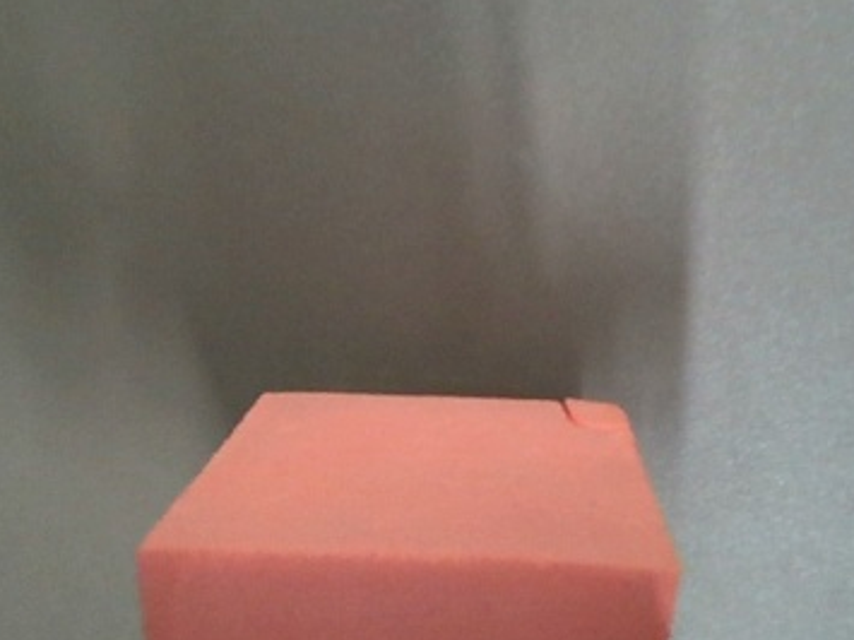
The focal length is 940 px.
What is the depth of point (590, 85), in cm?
16.8
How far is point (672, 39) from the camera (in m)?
0.17
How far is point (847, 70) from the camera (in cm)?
16.3
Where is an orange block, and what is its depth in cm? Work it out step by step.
Pixel: (410, 597)
Edges: (147, 637), (667, 637)
Apparent size = 667 − 147 = 520 px
Real size ≈ 6.1 cm
Depth = focal length × real size / apparent size = 940 × 6.1 / 520 = 11.0 cm
